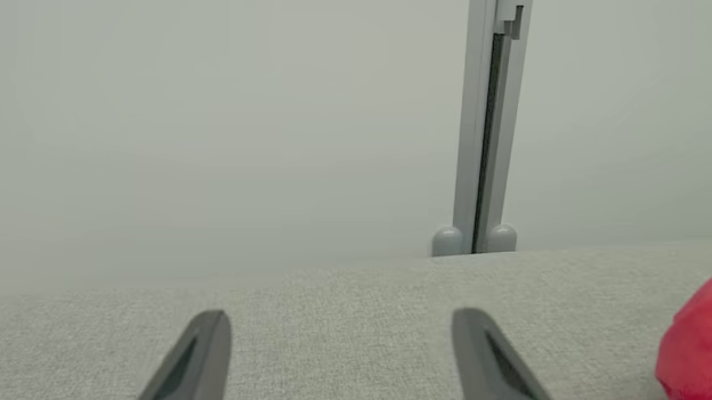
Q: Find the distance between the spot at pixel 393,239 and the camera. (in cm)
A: 74.6
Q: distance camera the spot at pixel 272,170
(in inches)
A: 27.2
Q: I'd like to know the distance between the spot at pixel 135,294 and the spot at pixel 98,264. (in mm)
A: 378
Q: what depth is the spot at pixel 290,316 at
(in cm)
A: 33.3
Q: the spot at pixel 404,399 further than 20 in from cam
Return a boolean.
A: False
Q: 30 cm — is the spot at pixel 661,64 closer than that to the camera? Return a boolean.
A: False
